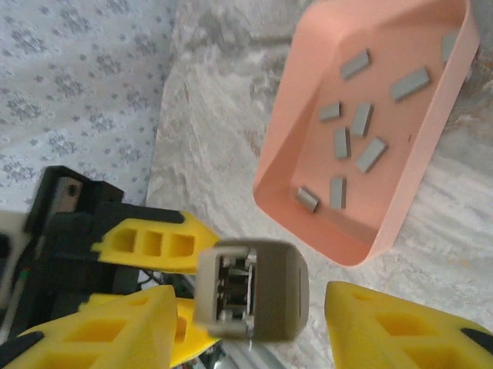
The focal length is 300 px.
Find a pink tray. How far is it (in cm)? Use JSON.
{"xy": [401, 32], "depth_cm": 22.2}
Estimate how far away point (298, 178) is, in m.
0.30
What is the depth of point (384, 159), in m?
0.23
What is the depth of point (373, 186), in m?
0.23
